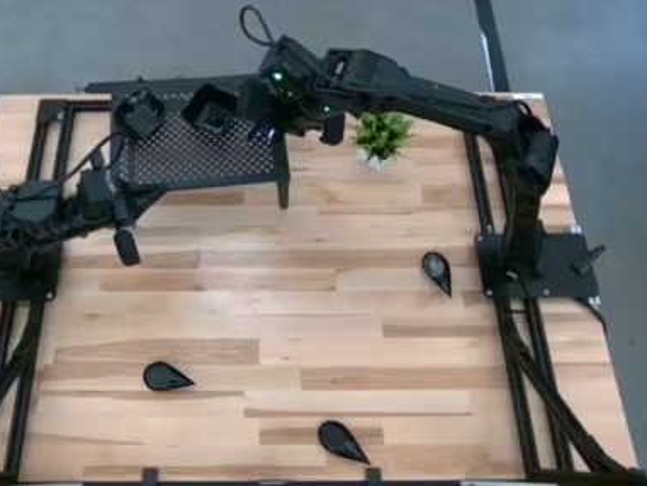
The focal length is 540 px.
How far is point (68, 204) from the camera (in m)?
0.794
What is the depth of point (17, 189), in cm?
71.9
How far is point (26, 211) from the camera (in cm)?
70.6
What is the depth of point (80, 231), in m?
0.801
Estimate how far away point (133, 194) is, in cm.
84.1
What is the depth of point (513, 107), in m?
0.670
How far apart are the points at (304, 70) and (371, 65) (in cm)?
8.9
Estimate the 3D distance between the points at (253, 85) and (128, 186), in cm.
24.4
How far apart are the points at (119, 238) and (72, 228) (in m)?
0.074
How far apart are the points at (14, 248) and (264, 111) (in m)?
0.477
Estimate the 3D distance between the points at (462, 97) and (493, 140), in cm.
6.6
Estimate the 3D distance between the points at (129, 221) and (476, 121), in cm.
50.6
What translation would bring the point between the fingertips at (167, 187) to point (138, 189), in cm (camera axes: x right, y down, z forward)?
-4.1, 0.2, -2.1
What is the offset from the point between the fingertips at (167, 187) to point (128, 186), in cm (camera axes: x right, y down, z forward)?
-5.5, -0.3, -2.8
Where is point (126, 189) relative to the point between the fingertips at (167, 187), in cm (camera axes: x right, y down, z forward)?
-5.6, 0.2, -3.4
